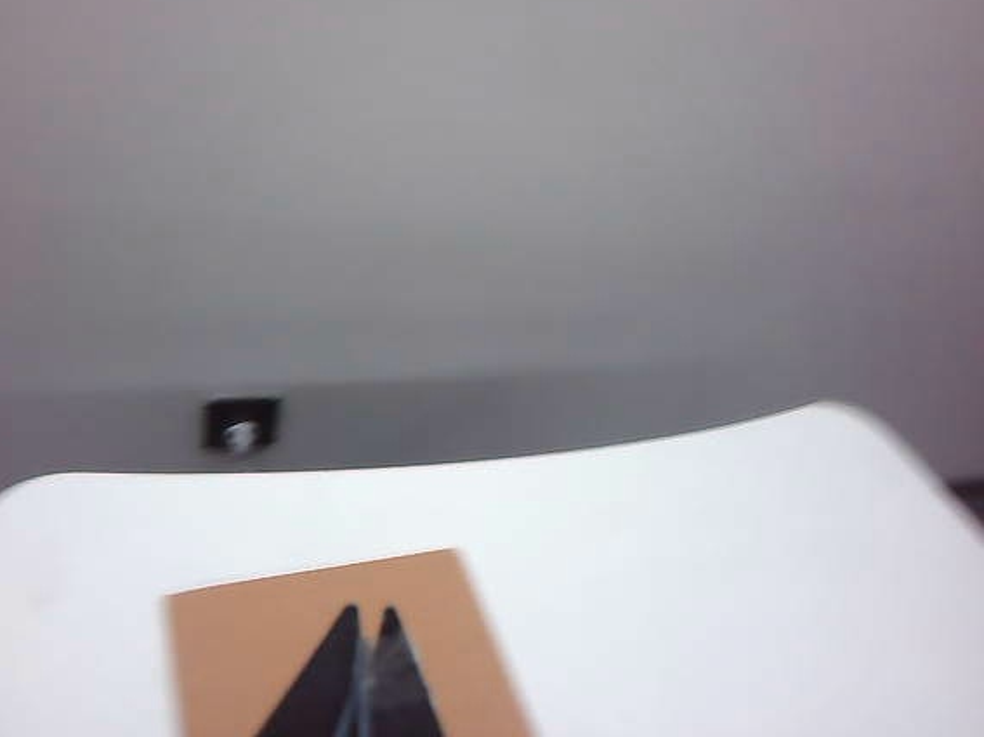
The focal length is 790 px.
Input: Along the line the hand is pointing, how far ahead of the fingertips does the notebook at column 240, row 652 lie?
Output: 8.8 inches
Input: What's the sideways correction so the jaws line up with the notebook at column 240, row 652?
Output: left: 4.1 inches
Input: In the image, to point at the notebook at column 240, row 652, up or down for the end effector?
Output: down
